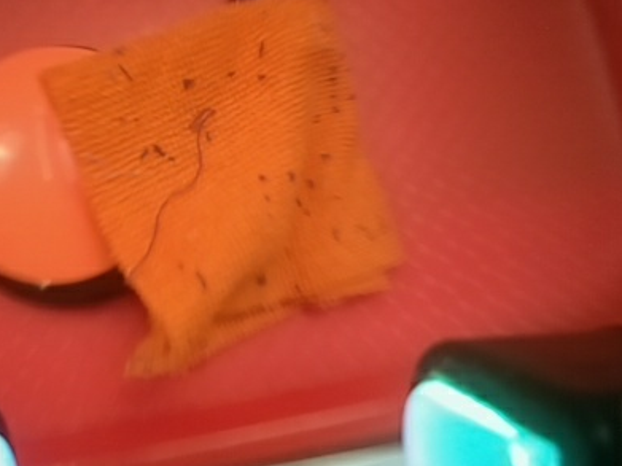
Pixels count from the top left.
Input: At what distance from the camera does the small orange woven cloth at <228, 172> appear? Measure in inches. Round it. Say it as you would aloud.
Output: six inches
